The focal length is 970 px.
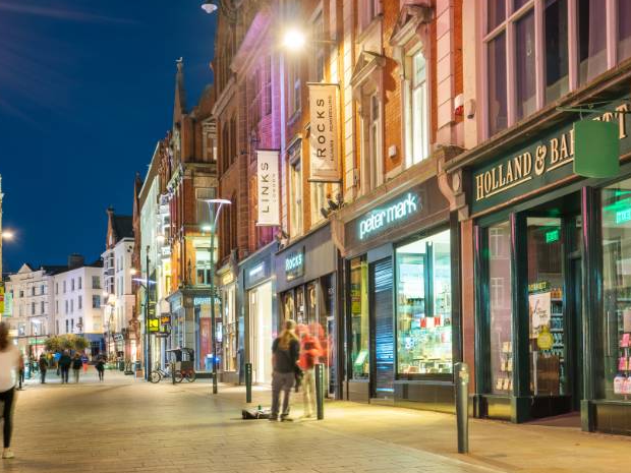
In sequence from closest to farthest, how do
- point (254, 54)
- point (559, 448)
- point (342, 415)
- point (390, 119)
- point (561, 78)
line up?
point (559, 448)
point (561, 78)
point (342, 415)
point (390, 119)
point (254, 54)

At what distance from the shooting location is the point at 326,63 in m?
26.2

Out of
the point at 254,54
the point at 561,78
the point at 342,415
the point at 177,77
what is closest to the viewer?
the point at 561,78

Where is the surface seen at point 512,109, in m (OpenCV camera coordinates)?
(3.21, -2.07, 15.79)

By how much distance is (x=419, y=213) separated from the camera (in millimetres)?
18964

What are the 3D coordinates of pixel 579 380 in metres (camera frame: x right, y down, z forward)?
(4.15, 2.27, 15.27)

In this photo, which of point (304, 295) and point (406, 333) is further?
point (304, 295)

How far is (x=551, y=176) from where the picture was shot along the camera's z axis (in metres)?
14.0

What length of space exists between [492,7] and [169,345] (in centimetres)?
5242

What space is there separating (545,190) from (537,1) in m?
2.97

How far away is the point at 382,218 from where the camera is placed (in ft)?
70.1

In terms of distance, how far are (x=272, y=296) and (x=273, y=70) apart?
7851 mm

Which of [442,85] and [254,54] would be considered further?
[254,54]

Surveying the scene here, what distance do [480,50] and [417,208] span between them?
358 centimetres

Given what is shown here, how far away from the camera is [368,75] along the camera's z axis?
2208 cm

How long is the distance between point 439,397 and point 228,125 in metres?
27.9

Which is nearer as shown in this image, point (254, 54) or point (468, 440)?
point (468, 440)

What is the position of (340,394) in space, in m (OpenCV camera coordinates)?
(0.63, 4.00, 24.56)

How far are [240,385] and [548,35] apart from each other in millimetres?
25467

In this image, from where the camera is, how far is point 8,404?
12.2m

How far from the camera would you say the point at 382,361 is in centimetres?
2197

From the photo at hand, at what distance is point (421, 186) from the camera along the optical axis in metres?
18.9

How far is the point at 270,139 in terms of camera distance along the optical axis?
33.9 m
